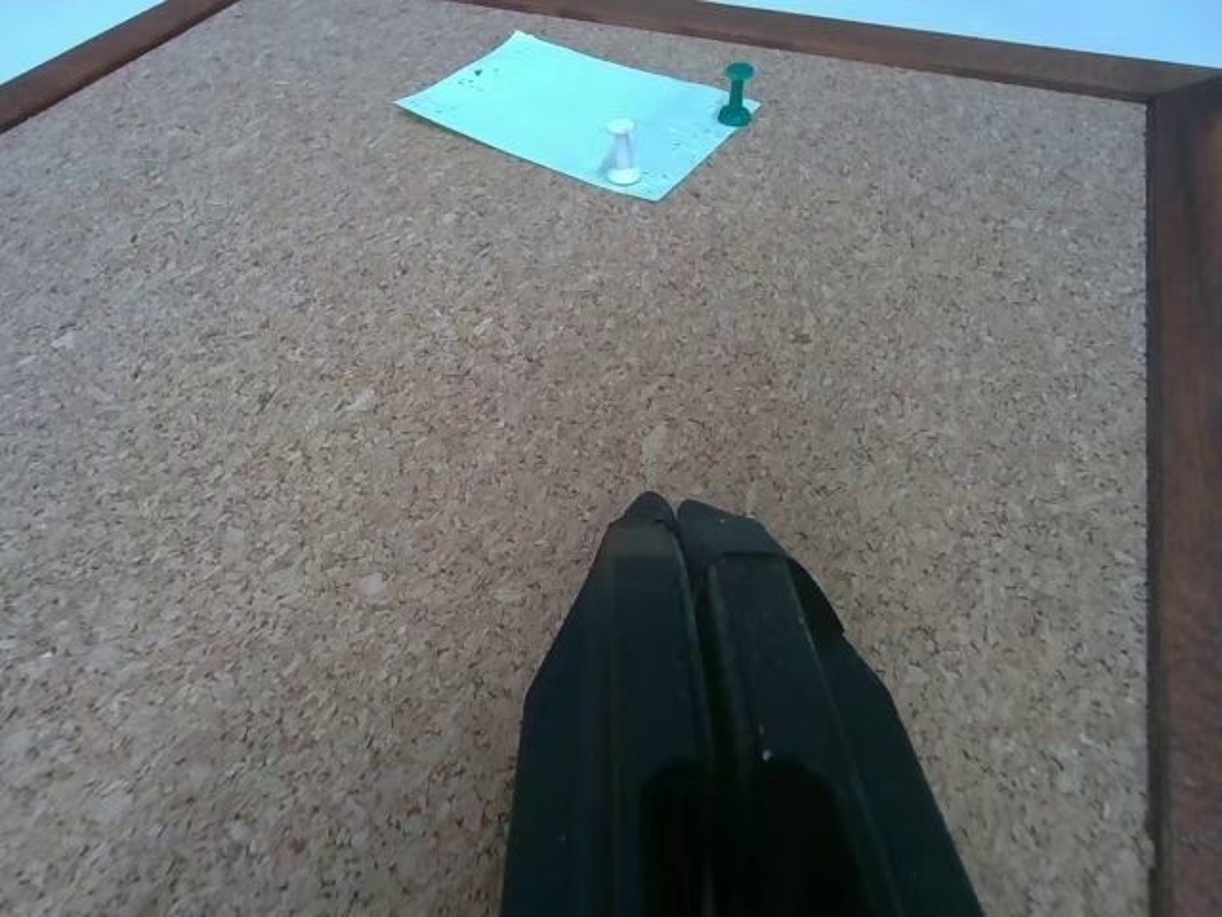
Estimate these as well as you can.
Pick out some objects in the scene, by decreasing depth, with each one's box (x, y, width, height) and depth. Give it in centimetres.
light green paper note: [397, 32, 338, 169], 18.9 cm
green push pin: [718, 61, 36, 67], 18.0 cm
white push pin: [607, 118, 35, 67], 16.7 cm

